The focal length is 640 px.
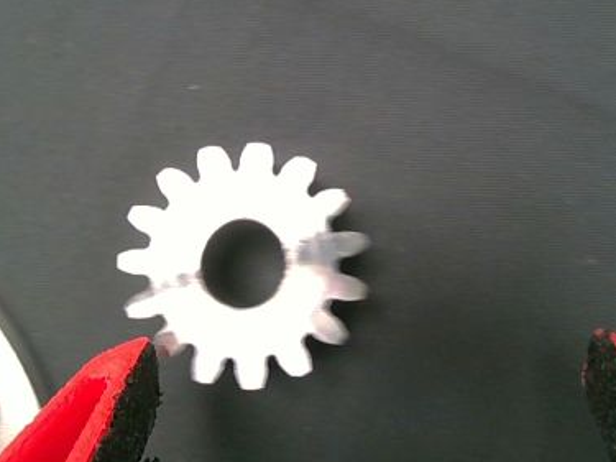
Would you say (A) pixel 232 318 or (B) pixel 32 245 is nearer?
(A) pixel 232 318

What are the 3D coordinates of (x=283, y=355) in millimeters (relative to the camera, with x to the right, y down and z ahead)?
(-4, 20, 104)

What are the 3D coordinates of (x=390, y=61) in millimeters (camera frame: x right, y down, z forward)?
(17, -36, 133)

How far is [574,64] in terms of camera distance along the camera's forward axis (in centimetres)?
13.2

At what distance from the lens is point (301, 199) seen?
10.6cm

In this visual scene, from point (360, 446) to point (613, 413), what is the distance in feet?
0.17

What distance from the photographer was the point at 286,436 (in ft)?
0.42

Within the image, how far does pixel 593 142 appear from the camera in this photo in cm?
13.1

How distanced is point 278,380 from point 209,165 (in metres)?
0.05

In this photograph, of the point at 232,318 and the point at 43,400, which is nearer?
the point at 232,318

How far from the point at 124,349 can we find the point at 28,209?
5.3cm

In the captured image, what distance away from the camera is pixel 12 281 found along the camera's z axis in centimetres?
13.1

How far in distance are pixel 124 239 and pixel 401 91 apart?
0.214 feet

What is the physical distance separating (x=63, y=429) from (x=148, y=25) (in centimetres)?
8.8

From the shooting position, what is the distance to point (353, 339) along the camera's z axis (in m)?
0.13

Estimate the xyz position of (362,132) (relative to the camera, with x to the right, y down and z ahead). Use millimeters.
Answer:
(11, -21, 132)

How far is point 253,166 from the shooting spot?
107 mm

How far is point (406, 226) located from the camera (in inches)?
5.14

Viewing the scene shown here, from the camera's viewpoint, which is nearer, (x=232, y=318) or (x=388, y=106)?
(x=232, y=318)

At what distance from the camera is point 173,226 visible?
107 millimetres

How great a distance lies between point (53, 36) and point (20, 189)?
3.3cm
